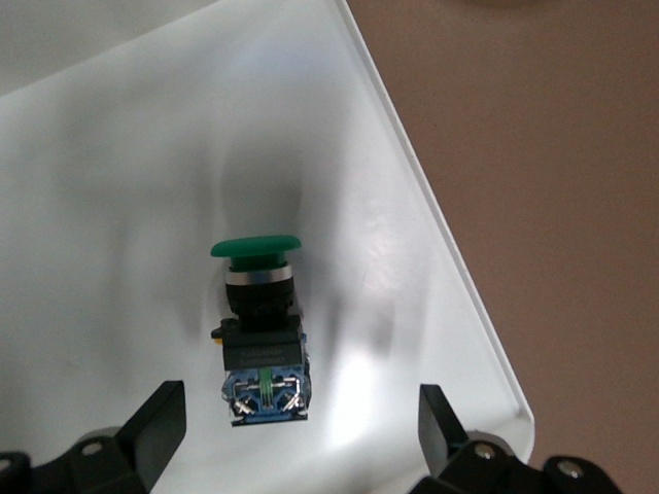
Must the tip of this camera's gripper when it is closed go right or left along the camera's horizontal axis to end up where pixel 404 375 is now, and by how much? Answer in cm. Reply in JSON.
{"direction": "right", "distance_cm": 4.8}

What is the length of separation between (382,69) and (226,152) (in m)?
0.127

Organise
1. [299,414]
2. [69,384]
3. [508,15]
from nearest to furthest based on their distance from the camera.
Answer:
[299,414] < [69,384] < [508,15]

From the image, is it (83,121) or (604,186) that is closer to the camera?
(83,121)

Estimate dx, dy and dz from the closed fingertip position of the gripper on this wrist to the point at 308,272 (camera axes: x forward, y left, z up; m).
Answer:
(0.037, 0.001, 0.048)

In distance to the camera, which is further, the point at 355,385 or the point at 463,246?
the point at 463,246

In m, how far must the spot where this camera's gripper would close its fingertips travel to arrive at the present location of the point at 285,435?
0.055

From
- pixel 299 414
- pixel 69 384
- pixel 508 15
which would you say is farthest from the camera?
pixel 508 15

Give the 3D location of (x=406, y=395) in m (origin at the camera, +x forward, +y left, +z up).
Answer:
(0.206, -0.038, -0.076)

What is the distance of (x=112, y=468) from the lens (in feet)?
0.322

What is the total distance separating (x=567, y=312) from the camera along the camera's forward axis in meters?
0.269

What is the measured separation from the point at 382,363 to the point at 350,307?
0.034 metres

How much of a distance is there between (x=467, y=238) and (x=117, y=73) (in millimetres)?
222

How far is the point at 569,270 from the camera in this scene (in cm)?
26.8

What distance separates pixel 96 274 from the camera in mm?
195

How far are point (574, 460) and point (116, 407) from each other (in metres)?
0.197

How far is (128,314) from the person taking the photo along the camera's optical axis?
0.645ft

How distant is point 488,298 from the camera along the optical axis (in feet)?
0.877

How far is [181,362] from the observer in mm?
198

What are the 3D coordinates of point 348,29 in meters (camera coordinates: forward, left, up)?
(0.199, -0.008, 0.110)

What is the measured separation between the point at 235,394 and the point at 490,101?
236 mm

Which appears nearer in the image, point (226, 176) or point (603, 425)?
point (226, 176)

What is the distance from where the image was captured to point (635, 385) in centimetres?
27.2

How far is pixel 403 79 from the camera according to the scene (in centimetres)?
26.0

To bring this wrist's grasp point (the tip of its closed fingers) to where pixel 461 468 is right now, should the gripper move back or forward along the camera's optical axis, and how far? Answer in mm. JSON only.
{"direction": "back", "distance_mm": 66}

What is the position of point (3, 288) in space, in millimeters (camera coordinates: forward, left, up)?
(192, 160, -20)
